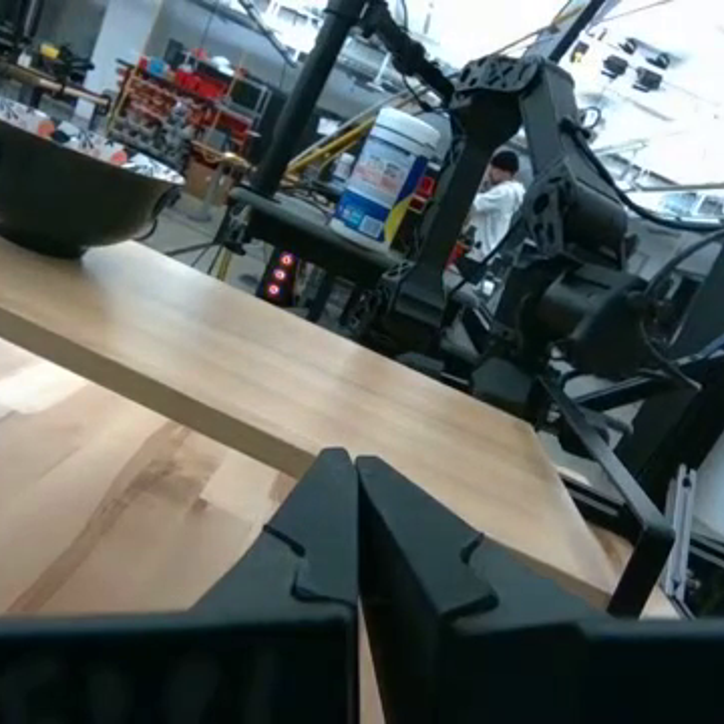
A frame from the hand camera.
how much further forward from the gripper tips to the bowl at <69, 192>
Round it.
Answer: About 10 inches.
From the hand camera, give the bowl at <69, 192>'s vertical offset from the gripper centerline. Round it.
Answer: 1 inch up in the tool frame.
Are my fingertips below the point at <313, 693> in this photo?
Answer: No.
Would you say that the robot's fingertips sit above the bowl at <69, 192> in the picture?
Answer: No.
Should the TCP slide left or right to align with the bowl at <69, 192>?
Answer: My answer: left.
